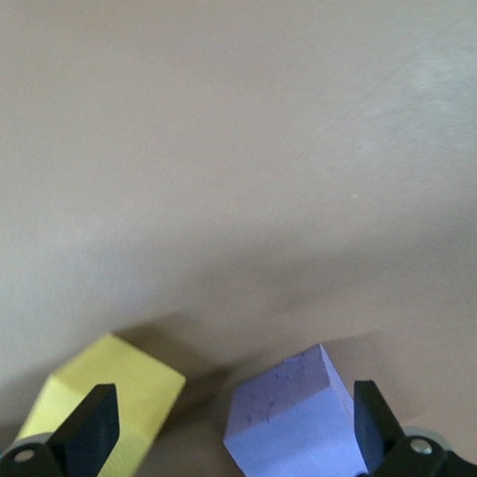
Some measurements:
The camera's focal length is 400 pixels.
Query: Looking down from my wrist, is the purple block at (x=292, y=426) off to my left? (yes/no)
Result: No
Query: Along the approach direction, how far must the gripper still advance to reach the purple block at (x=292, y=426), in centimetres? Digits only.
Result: 3
